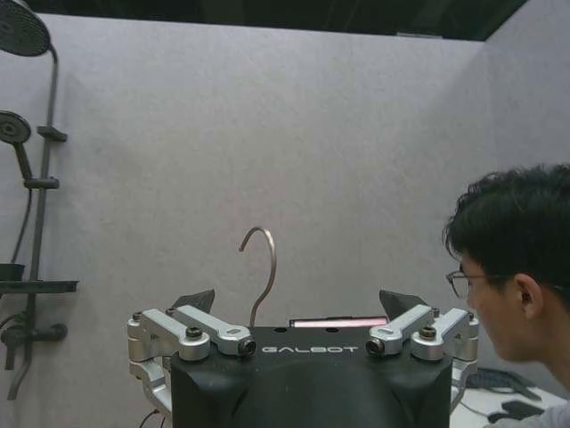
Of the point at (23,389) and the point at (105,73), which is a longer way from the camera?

the point at (105,73)

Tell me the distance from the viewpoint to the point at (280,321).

~1.30 meters

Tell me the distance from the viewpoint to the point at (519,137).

~1.37 meters

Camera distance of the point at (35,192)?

~1.26 meters

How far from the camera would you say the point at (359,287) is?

~1.34 meters

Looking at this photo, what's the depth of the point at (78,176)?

~1.30 meters

